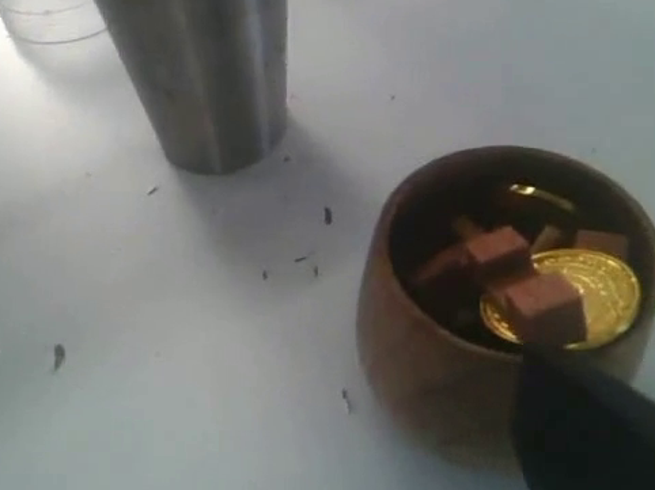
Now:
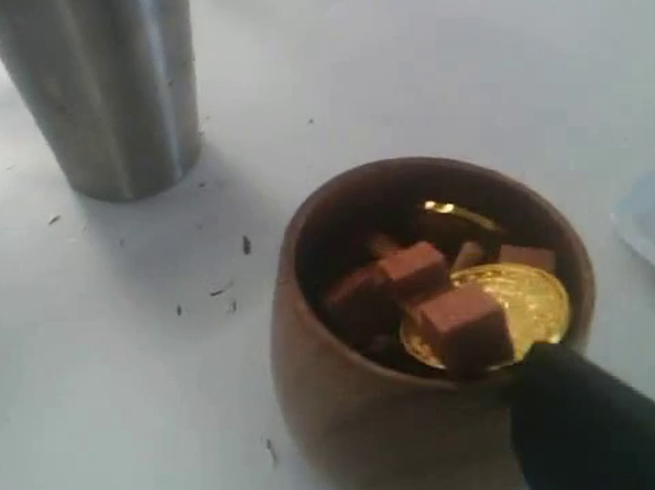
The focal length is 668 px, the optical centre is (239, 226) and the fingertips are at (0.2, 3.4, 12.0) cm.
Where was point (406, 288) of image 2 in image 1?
[491, 270]
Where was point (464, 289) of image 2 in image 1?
[545, 276]
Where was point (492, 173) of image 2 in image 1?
[575, 162]
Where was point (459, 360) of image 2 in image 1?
[538, 339]
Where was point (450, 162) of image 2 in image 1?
[537, 151]
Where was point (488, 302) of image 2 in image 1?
[567, 289]
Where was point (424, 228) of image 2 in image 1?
[507, 210]
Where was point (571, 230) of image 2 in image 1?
[645, 217]
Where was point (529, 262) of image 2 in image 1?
[604, 248]
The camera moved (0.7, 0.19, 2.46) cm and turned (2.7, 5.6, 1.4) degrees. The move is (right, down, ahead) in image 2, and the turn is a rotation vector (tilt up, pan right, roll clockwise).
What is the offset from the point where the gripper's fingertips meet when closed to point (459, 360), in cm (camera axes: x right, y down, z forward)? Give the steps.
Same point in image 1: (538, 339)
Lens distortion: small
Corrected for the turn = (538, 339) rotated by (-2.7, -5.6, -1.4) degrees = (468, 360)
Shift in x = 468 - 459 = 9 px, too small to triangulate
Depth by eye ~ 12.6 cm
Right of the camera = (x - centre x) * depth / focal length = (459 - 239) * 12.6 / 668 = 4.1 cm
Down from the camera = (y - centre y) * depth / focal length = (360 - 226) * 12.6 / 668 = 2.5 cm
Offset = (right, down, depth) - fingertips = (4.1, 2.5, 12.6) - (0.2, 3.4, 12.0) = (3.9, -0.9, 0.6) cm
Between the fingers? maybe
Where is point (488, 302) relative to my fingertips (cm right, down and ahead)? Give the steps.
Same point in image 1: (567, 289)
Lens distortion: small
Corrected for the turn = (567, 289) rotated by (-2.7, -5.6, -1.4) degrees = (493, 311)
Shift in y = 311 - 302 = 9 px, too small to triangulate
Depth by eye ~ 12.6 cm
Right of the camera = (x - centre x) * depth / focal length = (488 - 239) * 12.6 / 668 = 4.7 cm
Down from the camera = (y - centre y) * depth / focal length = (302 - 226) * 12.6 / 668 = 1.4 cm
Offset = (right, down, depth) - fingertips = (4.7, 1.4, 12.6) - (0.2, 3.4, 12.0) = (4.5, -2.0, 0.6) cm
Between the fingers? maybe
